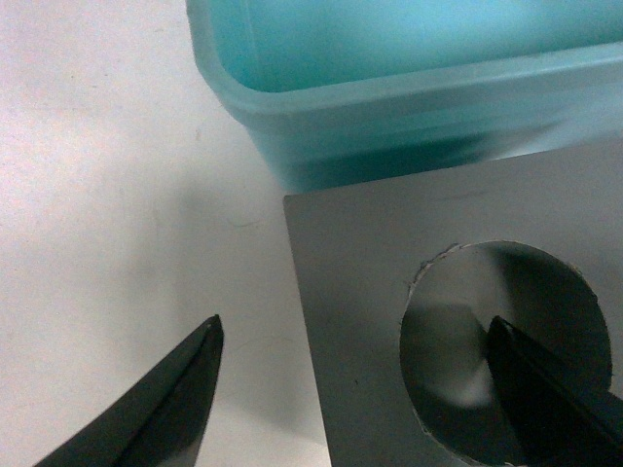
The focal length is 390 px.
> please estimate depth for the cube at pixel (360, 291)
9.0 cm
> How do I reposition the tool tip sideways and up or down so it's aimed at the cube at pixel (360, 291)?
right by 0.3 cm / up by 1.4 cm
